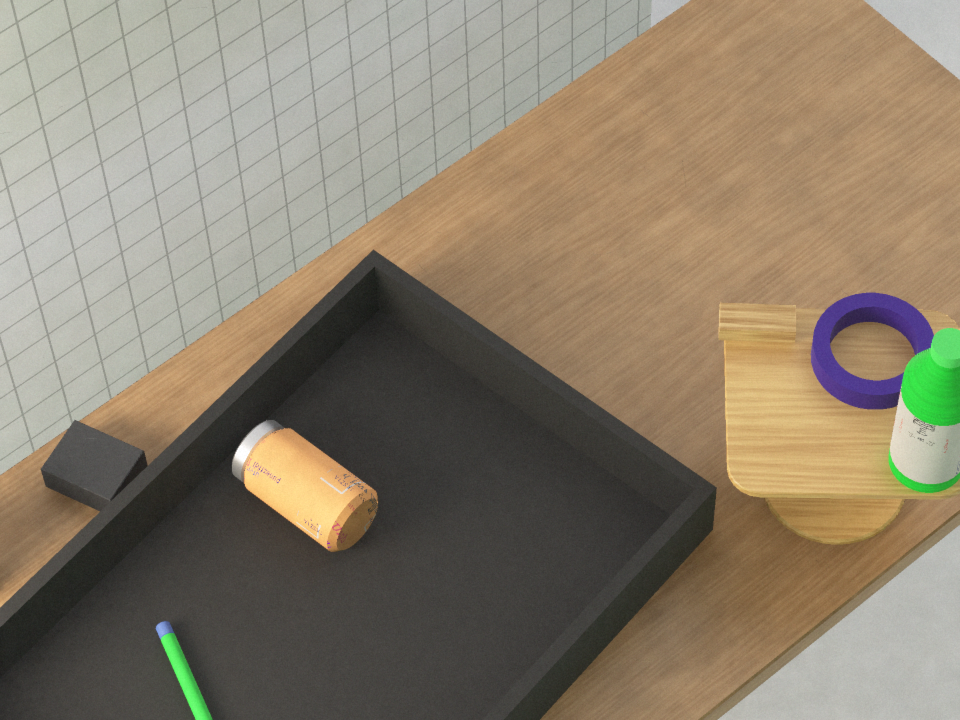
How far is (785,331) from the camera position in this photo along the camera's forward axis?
247.5cm

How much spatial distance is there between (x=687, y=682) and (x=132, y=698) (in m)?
0.481

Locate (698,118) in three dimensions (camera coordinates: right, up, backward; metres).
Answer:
(0.215, 0.237, -2.801)

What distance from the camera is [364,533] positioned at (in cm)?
254.6

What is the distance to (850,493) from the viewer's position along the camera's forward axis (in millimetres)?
2406

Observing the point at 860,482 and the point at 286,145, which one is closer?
the point at 860,482

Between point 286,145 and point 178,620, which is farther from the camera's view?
point 286,145

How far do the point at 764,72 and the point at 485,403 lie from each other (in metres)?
0.474

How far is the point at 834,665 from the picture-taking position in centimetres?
345.3

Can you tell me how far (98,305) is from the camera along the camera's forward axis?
2.913m

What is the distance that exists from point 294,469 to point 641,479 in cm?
31.0

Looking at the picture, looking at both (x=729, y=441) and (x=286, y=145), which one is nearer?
(x=729, y=441)

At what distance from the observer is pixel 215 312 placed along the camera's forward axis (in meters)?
3.077

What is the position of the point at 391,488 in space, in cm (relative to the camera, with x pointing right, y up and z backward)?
(-8.0, -11.6, -257.8)

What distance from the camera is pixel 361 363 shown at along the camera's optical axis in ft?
8.701

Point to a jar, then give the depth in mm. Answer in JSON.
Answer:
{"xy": [305, 485], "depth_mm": 2507}

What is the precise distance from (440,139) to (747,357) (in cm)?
76.6

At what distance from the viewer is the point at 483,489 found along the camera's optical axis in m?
2.576
